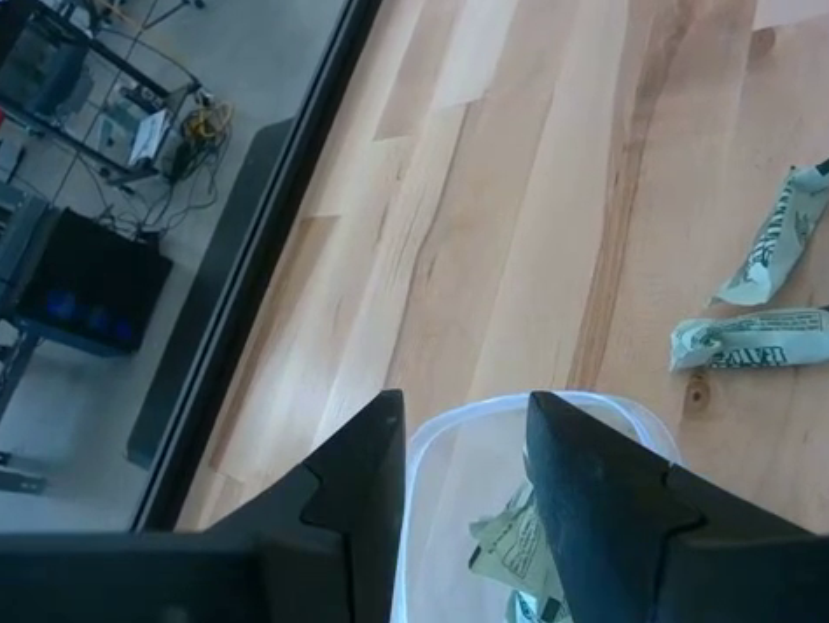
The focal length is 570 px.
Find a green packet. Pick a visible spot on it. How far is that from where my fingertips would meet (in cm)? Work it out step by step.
Where the fingertips would meet: pixel (468, 416), depth ≈ 11.0 cm
Green packet: pixel (786, 231), depth ≈ 17.7 cm
Ahead = object depth − fingertip depth = 17.7 − 11.0 = 6.7 cm
Right of the fingertips ≈ 10.6 cm
Down from the fingertips ≈ -4.6 cm
Total distance = √(ahead² + right² + down²) = √(6.7² + 10.6² + (-4.6)²) = 13.4 cm
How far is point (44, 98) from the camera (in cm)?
297.9
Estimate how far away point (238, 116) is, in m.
2.691
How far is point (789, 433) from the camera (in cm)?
16.9
